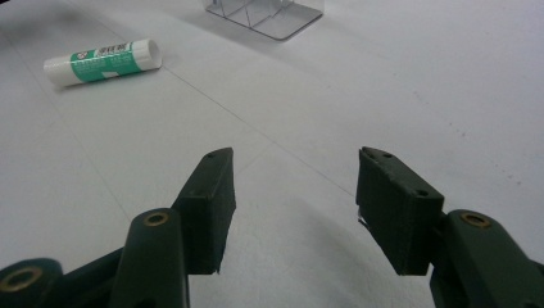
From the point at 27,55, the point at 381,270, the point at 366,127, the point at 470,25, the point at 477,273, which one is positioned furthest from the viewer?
the point at 27,55

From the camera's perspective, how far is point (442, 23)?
8.76 inches

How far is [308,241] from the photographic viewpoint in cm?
13.5

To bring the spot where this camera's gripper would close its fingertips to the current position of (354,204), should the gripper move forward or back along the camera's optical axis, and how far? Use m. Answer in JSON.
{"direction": "forward", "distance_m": 0.030}

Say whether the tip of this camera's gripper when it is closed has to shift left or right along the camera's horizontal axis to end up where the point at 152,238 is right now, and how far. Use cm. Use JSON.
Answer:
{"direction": "left", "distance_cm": 3.5}

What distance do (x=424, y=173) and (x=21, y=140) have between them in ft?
0.953

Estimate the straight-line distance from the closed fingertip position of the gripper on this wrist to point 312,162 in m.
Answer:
0.052

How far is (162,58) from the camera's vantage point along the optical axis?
0.261 m

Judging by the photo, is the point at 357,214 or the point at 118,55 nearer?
the point at 357,214

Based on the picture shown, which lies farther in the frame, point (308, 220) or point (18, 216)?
point (18, 216)

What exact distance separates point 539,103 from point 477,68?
0.041 metres

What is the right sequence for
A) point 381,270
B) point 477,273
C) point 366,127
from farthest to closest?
point 366,127 > point 381,270 > point 477,273

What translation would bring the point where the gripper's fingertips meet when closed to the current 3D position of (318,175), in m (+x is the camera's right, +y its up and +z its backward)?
(0.018, -0.005, -0.044)

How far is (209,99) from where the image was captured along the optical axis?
213mm

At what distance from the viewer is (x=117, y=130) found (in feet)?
0.686

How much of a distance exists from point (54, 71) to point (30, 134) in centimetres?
5.9

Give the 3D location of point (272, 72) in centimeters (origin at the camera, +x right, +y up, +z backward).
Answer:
(0.1, 6.4, -22.0)

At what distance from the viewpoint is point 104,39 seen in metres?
0.309

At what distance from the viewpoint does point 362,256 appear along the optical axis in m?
0.127

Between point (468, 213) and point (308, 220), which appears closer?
point (468, 213)

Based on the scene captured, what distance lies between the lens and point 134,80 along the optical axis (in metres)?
0.247

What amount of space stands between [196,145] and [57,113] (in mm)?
145

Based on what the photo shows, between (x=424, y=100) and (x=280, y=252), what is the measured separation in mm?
130

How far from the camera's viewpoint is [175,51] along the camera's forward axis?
0.868 feet

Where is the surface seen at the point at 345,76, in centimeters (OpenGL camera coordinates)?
(5.4, 5.6, -20.3)

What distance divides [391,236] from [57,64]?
29.1cm

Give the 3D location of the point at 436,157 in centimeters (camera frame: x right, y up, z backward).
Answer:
(9.0, -0.2, -15.1)
